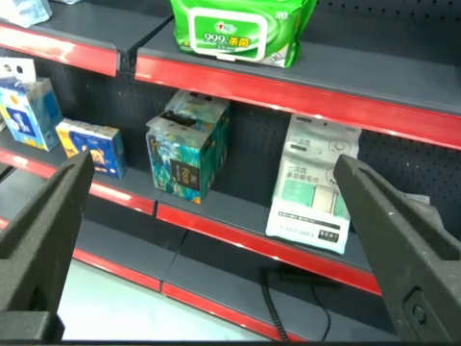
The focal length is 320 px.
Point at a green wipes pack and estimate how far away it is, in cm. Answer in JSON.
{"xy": [236, 28], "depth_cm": 43.1}
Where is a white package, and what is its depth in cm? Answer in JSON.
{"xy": [314, 183], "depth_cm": 70.0}
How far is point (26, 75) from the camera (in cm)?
77.3
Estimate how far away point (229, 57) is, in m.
0.469
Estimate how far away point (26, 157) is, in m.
0.848
